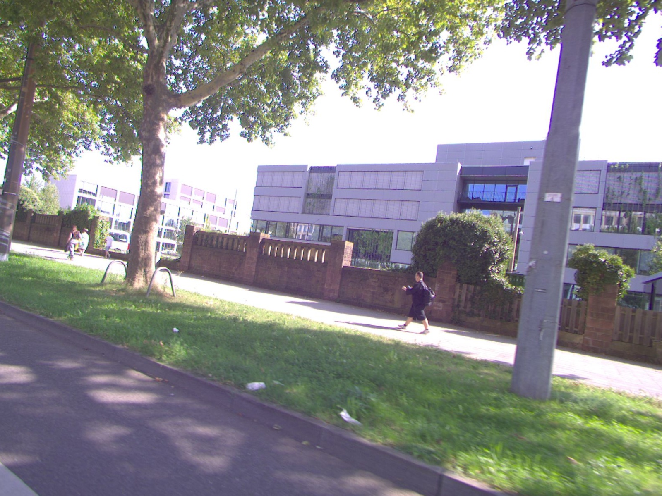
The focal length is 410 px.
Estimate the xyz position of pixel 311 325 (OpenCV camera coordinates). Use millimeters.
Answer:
(-440, 1716, 9289)

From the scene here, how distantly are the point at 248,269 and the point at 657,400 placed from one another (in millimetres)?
16013

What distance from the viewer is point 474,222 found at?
14444 millimetres

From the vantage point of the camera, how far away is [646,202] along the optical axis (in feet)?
133

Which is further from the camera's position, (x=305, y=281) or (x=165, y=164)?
(x=305, y=281)

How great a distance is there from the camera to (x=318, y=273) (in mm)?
17792

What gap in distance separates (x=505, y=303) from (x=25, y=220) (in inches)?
1414

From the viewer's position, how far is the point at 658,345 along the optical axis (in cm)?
1166

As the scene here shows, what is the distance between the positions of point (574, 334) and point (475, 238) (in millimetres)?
4147

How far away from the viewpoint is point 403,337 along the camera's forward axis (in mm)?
10095

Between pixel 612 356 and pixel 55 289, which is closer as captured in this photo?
pixel 55 289

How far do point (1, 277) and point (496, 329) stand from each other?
14.1m

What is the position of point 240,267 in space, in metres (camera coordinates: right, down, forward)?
(-4.49, 0.93, 20.12)

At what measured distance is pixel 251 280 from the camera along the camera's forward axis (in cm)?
1951

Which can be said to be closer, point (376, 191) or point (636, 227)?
point (636, 227)

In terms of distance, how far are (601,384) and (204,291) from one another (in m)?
11.7

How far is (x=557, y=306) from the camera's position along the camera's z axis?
5.78 metres

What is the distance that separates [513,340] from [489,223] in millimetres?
4209

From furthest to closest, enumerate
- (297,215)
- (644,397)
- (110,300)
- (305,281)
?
1. (297,215)
2. (305,281)
3. (110,300)
4. (644,397)

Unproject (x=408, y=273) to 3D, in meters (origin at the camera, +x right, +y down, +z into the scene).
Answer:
(3.03, 0.95, 16.08)

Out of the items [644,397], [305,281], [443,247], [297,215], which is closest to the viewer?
[644,397]

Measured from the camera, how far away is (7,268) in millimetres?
11703

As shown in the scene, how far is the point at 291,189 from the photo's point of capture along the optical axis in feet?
205
